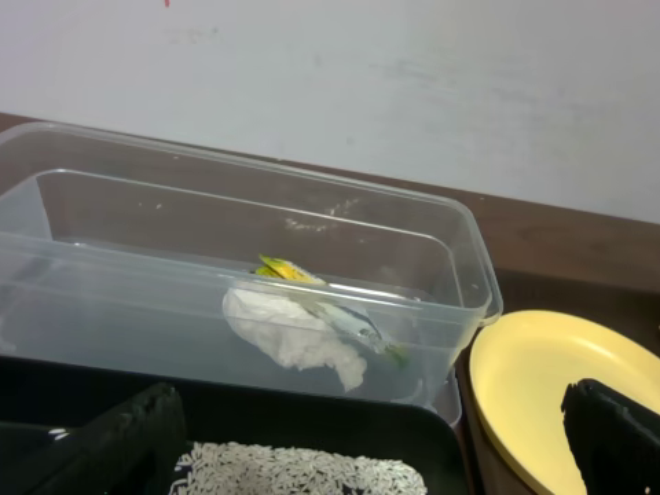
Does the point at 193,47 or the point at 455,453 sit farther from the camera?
The point at 193,47.
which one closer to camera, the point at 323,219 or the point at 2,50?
The point at 323,219.
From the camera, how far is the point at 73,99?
About 22.7 in.
